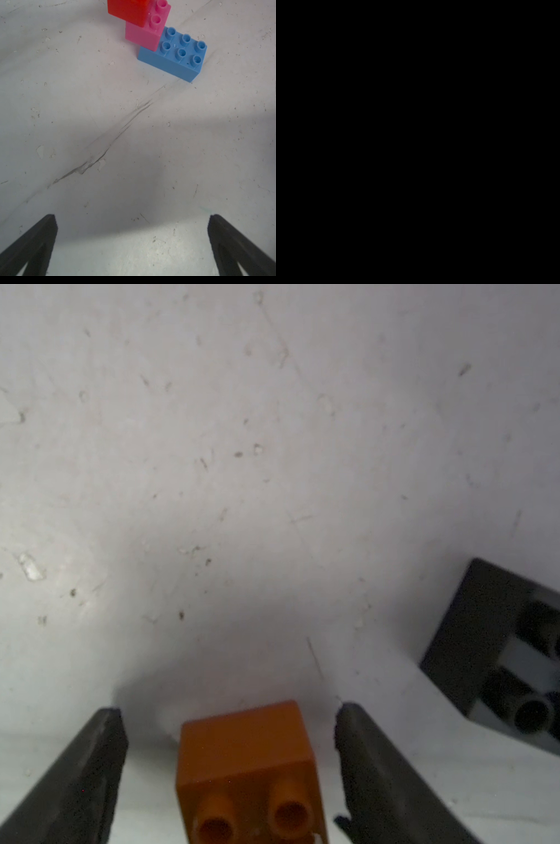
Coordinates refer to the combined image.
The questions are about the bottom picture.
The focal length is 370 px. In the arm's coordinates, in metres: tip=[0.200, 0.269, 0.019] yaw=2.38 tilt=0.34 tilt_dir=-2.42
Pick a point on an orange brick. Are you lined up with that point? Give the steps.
Orange brick: at (247, 763)
Where the gripper would land: (227, 727)
Error right in the picture ~ 0.004 m
Error up in the picture ~ 0.000 m
Picture right, in the arm's axes = (cos(yaw), sin(yaw)) = (cos(2.38), sin(2.38)) = (-0.724, 0.690)
Picture up, in the arm's axes = (-sin(yaw), cos(yaw)) = (-0.690, -0.724)
Move = error right * picture right + error up * picture up = 0.004 * (-0.724, 0.690) + 0.000 * (-0.690, -0.724) = (-0.003, 0.003) m
Target = tip + move = (0.200, 0.269) + (-0.003, 0.003) = (0.197, 0.272) m
Length of the move = sqrt((-0.003)**2 + 0.003**2) = 0.004 m
Lined up (within 0.02 m)? 0.004 < 0.02, so yes
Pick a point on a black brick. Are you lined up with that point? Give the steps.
Black brick: at (530, 661)
Where the gripper would land: (227, 727)
Error right in the picture ~ 0.064 m
Error up in the picture ~ 0.023 m
Picture right, in the arm's axes = (cos(yaw), sin(yaw)) = (cos(2.38), sin(2.38)) = (-0.724, 0.690)
Picture up, in the arm's axes = (-sin(yaw), cos(yaw)) = (-0.690, -0.724)
Move = error right * picture right + error up * picture up = 0.064 * (-0.724, 0.690) + 0.023 * (-0.690, -0.724) = (-0.062, 0.028) m
Target = tip + move = (0.200, 0.269) + (-0.062, 0.028) = (0.138, 0.297) m
Length of the move = sqrt((-0.062)**2 + 0.028**2) = 0.068 m
Lined up (within 0.02 m)? 0.068 >= 0.02, so no
